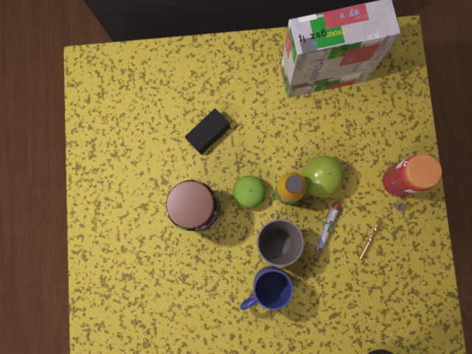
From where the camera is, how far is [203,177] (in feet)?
2.93

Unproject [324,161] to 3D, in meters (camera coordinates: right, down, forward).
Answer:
(0.166, -0.030, 0.818)

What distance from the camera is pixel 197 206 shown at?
737mm

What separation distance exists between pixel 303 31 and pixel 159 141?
1.237ft

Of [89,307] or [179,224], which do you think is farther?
[89,307]

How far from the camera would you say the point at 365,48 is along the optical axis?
0.72m

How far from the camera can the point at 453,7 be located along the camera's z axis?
1.71 m

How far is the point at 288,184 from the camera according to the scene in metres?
0.75

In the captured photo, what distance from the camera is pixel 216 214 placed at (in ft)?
2.56

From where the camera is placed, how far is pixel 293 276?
86.0 centimetres

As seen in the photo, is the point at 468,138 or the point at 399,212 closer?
the point at 399,212

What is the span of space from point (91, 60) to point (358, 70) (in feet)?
1.83

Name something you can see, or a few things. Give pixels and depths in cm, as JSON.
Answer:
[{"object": "jar", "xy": [193, 206], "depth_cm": 73.7}, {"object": "bottle", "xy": [290, 188], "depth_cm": 74.6}]

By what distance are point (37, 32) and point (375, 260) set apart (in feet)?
5.26

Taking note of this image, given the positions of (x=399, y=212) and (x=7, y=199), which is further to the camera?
(x=7, y=199)

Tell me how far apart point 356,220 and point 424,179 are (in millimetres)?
177

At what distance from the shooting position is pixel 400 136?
888 millimetres

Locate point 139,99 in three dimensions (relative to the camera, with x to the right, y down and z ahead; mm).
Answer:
(-204, -165, 921)
